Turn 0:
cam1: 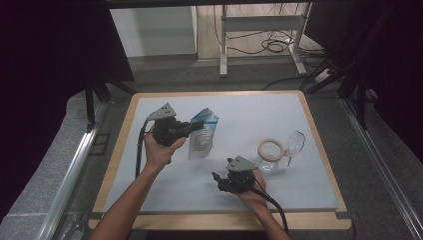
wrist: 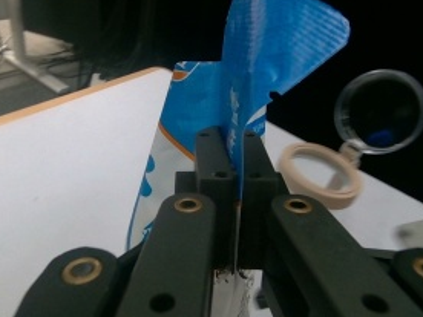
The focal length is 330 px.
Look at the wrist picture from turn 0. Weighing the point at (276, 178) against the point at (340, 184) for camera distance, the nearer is the point at (276, 178).
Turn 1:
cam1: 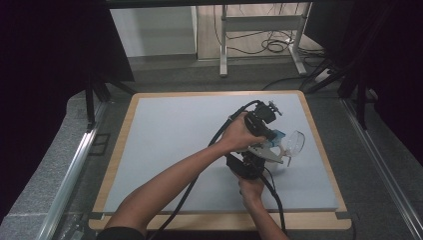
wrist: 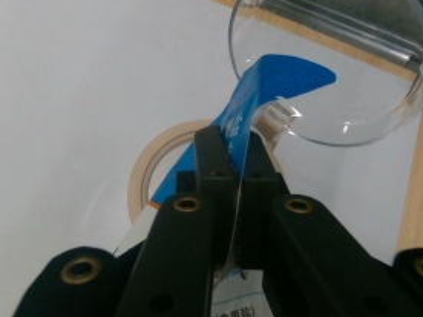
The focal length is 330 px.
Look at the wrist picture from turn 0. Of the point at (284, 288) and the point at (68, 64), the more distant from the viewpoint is the point at (68, 64).
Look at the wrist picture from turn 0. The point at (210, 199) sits 7.9cm from the camera.
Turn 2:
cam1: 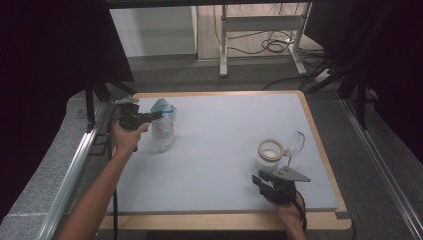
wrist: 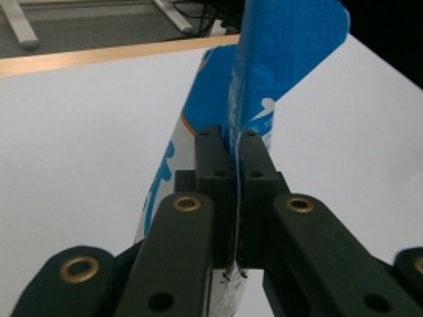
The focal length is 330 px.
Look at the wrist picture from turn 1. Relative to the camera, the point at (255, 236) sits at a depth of 8.9cm.
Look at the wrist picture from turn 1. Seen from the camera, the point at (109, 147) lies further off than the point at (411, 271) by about 19.6cm.
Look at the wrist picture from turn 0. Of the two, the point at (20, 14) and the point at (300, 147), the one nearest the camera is the point at (300, 147).
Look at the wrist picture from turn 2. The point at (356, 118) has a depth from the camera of 43.1cm.
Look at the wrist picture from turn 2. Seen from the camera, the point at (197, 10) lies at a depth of 198.8cm.
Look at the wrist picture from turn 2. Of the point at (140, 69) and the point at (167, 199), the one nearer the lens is the point at (167, 199).
